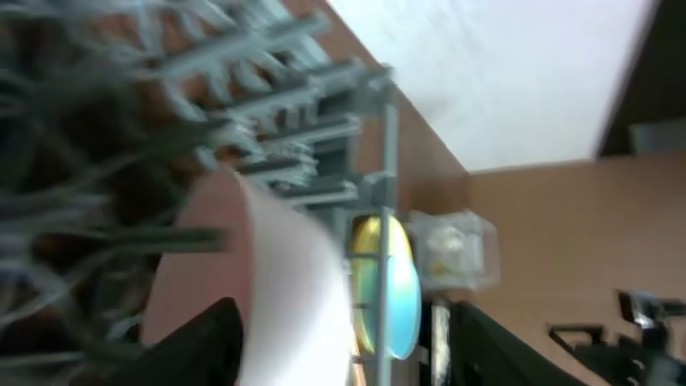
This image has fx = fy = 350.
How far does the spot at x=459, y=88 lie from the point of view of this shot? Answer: 64 centimetres
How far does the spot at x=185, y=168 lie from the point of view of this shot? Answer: 23 centimetres
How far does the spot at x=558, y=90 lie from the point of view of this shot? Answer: 64 centimetres
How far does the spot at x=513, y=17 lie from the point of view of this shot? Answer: 47 centimetres
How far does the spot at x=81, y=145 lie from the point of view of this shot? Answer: 17 centimetres
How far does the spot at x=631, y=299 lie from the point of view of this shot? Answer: 46 centimetres
